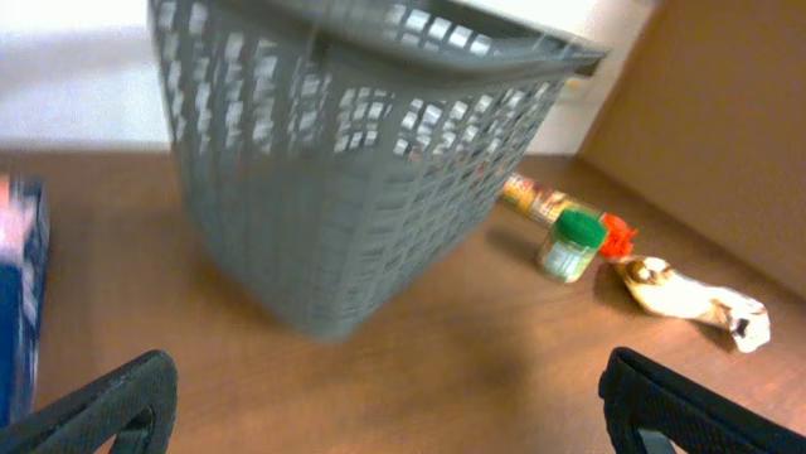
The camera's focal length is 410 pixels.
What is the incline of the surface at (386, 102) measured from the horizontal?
70 degrees
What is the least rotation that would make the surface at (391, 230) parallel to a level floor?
81 degrees
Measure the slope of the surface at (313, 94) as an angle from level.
79 degrees
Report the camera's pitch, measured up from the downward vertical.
57 degrees
